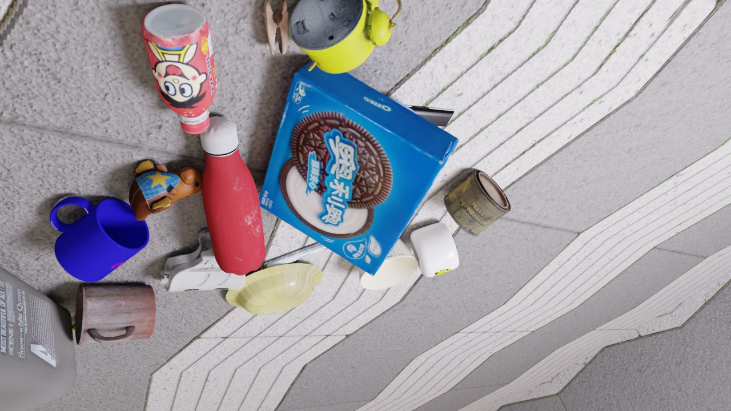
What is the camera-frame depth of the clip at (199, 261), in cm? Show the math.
Opposite edges: (161, 276), (245, 276)
Actual size across the line of sight ≈ 13.3 cm
Size in pixels = 245 − 161 = 84 px
Focal length ≈ 520 px
Distance from the camera = focal length × actual size ÷ size in pixels = 520 × 13.3 ÷ 84 = 82.3 cm
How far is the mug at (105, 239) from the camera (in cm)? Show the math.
Opposite edges: (55, 240), (148, 240)
Actual size across the line of sight ≈ 12.1 cm
Size in pixels = 148 − 55 = 93 px
Distance from the camera = focal length × actual size ÷ size in pixels = 520 × 12.1 ÷ 93 = 67.7 cm
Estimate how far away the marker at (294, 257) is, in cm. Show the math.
Opposite edges: (262, 267), (323, 245)
Actual size across the line of sight ≈ 11.5 cm
Size in pixels = √((323 − 262)² + (267 − 245)²) = 65 px
Distance from the camera = focal length × actual size ÷ size in pixels = 520 × 11.5 ÷ 65 = 92.0 cm
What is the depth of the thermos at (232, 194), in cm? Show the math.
Opposite edges: (215, 115), (244, 274)
Actual size across the line of sight ≈ 21.5 cm
Size in pixels = √((244 − 215)² + (274 − 115)²) = 162 px
Distance from the camera = focal length × actual size ÷ size in pixels = 520 × 21.5 ÷ 162 = 69.0 cm
